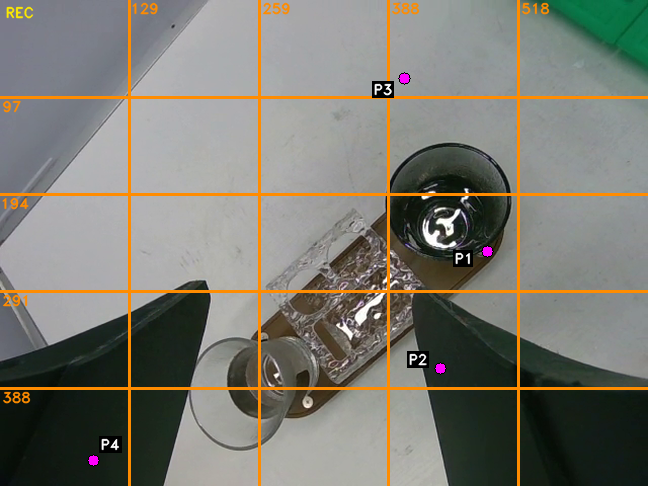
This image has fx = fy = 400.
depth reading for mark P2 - 11.3 centimeters
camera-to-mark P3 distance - 43.2 centimeters
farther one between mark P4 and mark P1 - mark P1
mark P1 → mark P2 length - 27.7 centimeters
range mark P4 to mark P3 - 44.2 centimeters
